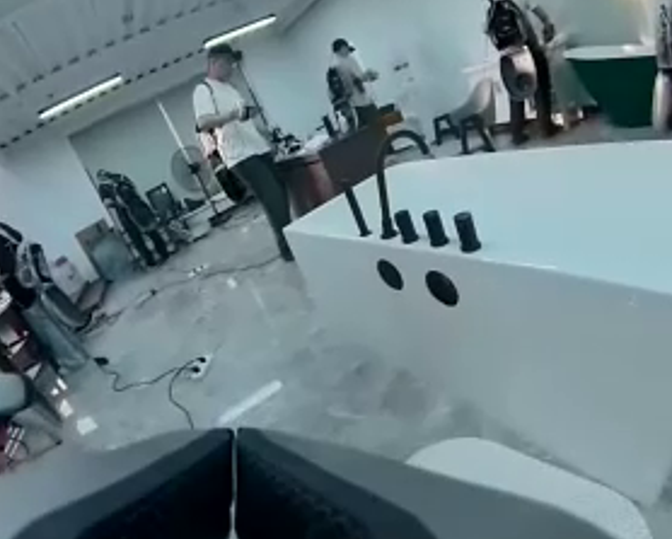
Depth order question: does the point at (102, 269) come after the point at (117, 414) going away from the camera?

Yep

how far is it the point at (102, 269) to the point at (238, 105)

Around 11.3 feet

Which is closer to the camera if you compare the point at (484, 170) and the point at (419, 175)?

The point at (484, 170)

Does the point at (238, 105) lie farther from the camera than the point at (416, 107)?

Nope

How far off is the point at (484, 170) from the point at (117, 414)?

Around 7.1 feet

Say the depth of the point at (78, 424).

Around 5.7 feet

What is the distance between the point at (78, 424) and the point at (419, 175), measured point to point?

Around 7.6 feet

